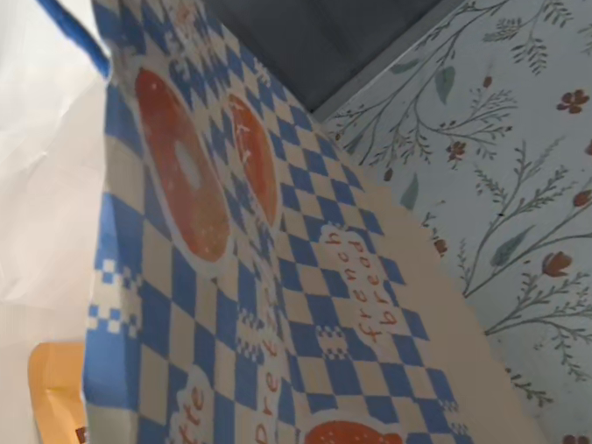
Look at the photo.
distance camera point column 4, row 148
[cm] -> ~23 centimetres
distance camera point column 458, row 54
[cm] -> ~53 centimetres
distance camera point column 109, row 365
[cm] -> ~9 centimetres
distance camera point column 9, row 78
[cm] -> ~22 centimetres
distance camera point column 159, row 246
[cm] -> ~11 centimetres
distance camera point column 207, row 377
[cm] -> ~12 centimetres
